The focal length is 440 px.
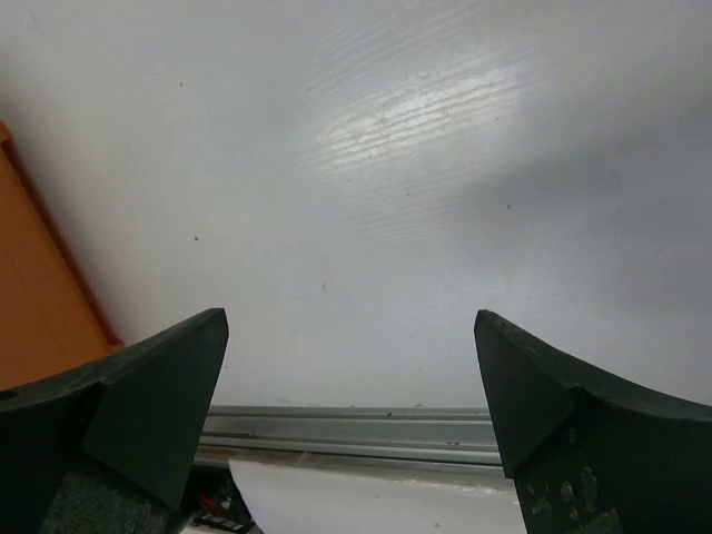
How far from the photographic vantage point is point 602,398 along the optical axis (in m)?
0.07

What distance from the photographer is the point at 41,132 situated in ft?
1.34

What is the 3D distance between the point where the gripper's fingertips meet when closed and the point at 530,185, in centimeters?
14.1

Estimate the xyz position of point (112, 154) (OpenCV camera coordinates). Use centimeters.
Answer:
(-21.9, -9.5, 37.5)

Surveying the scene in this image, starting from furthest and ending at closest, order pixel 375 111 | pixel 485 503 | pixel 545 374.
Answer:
pixel 485 503
pixel 375 111
pixel 545 374

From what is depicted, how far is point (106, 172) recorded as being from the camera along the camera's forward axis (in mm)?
388

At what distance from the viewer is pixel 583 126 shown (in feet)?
0.70

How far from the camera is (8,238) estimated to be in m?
0.40

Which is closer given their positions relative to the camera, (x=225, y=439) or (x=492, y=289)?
(x=492, y=289)

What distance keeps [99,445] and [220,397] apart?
15.37 inches

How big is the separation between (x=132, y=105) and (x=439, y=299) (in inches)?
11.11

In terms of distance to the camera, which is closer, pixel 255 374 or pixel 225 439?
pixel 255 374

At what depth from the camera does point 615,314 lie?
9.42 inches

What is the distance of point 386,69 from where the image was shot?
0.24m

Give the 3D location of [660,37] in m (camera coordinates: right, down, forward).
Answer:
(0.128, -0.098, 0.187)

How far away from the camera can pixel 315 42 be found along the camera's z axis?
0.844ft

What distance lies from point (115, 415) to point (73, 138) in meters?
0.40

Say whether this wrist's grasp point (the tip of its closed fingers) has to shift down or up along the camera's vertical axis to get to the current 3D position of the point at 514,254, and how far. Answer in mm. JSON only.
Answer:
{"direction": "up", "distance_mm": 25}

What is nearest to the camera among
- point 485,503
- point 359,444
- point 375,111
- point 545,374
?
point 545,374

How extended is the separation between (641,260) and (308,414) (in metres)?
0.29

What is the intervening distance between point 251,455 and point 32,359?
0.23m

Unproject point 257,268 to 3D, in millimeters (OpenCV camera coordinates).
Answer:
(-86, 4, 348)

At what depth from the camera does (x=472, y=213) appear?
0.833ft

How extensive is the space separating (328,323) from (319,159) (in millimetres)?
125

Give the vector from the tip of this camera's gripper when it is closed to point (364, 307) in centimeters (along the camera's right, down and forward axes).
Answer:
(0.5, 1.2, 16.7)

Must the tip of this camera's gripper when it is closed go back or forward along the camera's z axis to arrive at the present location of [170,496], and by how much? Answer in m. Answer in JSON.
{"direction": "back", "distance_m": 0.041}

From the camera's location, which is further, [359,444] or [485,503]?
[359,444]
